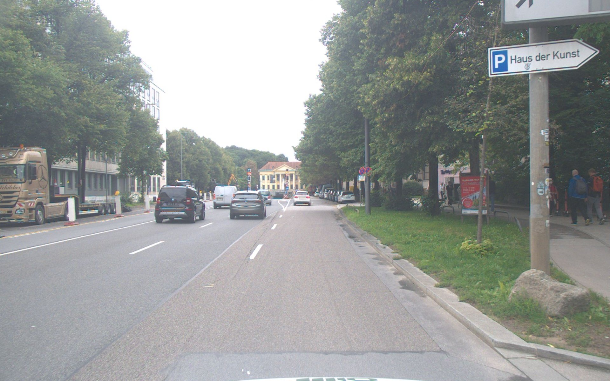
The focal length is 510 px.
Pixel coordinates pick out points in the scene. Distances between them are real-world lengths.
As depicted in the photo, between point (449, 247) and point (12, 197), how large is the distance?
71.3ft

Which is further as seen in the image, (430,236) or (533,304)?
(430,236)

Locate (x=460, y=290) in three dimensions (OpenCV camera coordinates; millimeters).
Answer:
(2127, 1395, 7234)

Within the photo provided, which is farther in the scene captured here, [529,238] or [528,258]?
[529,238]

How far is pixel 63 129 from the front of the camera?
30.2 meters

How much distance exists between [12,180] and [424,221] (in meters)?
19.2

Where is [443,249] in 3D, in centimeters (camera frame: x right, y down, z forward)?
(281, 124, 1079)

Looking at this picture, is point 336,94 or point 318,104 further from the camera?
point 318,104

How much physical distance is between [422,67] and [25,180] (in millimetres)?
19932

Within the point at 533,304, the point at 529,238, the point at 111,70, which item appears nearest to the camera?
the point at 533,304

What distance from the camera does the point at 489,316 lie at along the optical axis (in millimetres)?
5935

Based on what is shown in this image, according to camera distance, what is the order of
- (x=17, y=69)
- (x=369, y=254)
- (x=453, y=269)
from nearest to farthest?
(x=453, y=269) → (x=369, y=254) → (x=17, y=69)

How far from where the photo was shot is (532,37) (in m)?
5.89

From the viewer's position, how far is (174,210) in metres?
22.4

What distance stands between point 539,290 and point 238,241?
10.9 meters

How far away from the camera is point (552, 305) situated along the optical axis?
218 inches

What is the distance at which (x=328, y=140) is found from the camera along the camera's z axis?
106 ft

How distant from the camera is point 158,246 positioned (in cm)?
1381

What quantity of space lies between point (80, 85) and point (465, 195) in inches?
1212

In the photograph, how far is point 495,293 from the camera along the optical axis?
6.60 m

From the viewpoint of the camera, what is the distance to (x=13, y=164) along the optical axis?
2461cm

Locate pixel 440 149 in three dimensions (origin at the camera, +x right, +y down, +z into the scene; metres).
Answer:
(3.63, -1.00, 14.24)

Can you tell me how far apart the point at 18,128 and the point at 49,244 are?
20.5 m
